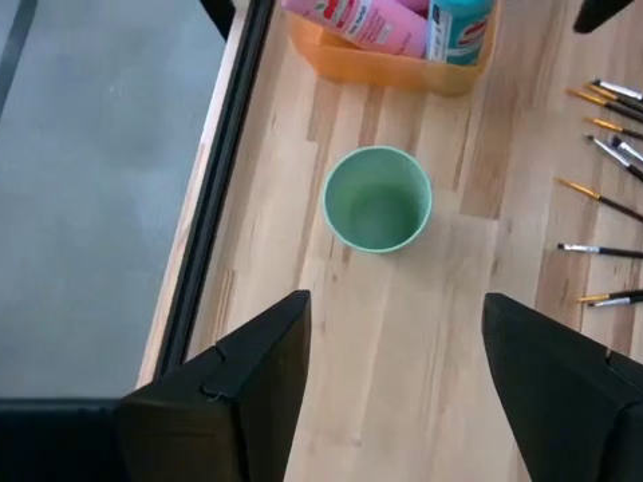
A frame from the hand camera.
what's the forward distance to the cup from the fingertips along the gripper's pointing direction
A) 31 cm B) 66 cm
A
